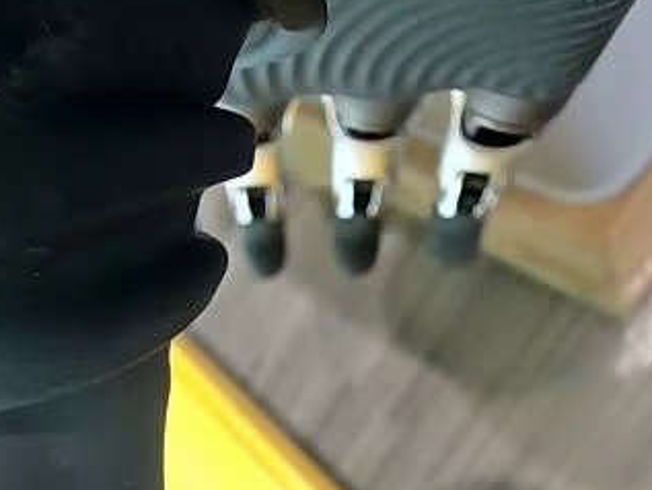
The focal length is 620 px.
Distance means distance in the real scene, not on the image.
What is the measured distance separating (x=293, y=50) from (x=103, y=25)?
0.045 metres

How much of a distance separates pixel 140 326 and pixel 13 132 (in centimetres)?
2.2

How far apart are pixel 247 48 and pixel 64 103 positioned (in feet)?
0.132

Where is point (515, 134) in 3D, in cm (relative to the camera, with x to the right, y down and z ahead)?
(3.9, -2.2, 13.8)

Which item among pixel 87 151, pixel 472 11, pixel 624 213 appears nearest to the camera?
pixel 87 151

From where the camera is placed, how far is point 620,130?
421 mm

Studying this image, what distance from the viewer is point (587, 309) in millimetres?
573

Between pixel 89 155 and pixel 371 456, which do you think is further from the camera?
pixel 371 456

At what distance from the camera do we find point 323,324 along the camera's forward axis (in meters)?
0.689

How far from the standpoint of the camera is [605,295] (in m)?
0.549

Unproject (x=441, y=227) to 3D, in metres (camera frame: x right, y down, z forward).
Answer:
(0.031, -0.004, 0.173)

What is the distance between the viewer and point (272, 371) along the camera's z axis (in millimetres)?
702

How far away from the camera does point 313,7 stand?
2.66 inches

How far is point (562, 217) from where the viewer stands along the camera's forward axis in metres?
0.455

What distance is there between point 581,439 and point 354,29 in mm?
541

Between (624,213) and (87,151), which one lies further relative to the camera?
(624,213)

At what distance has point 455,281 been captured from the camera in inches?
25.01

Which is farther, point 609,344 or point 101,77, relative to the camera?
point 609,344

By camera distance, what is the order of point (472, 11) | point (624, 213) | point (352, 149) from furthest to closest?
point (624, 213) > point (352, 149) > point (472, 11)

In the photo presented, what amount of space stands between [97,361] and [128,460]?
18 mm

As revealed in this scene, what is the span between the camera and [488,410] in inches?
23.03

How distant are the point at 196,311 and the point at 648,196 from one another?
1.671ft

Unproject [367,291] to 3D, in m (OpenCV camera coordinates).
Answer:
(0.044, 0.051, 0.675)
